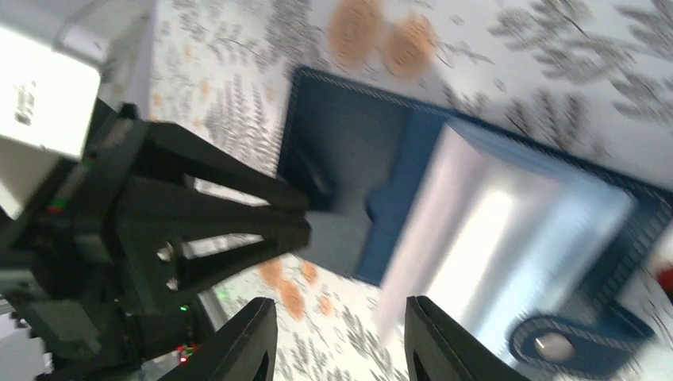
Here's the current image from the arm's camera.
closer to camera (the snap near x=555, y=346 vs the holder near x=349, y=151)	snap
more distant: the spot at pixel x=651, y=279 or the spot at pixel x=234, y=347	spot at pixel x=651, y=279
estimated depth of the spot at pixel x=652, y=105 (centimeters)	11
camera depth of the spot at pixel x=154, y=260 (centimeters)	13
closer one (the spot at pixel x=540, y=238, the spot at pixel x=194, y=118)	spot at pixel x=540, y=238
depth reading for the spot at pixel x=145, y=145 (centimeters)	15
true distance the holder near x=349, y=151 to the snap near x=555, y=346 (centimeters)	12
